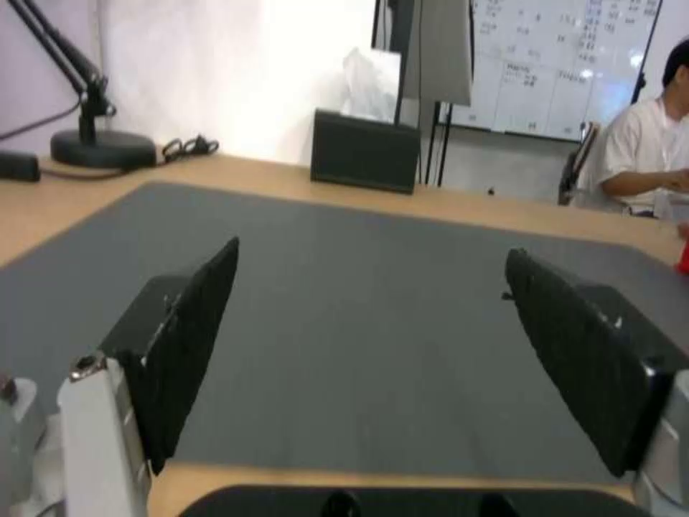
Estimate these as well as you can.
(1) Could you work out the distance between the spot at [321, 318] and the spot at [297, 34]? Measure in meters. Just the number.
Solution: 0.57
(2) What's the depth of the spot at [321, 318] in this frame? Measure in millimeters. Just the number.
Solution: 280
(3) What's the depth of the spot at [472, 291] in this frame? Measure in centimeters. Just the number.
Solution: 36
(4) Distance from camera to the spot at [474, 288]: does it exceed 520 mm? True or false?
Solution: false
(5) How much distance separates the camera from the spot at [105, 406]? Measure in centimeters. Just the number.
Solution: 7
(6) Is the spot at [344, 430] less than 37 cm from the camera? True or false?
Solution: true
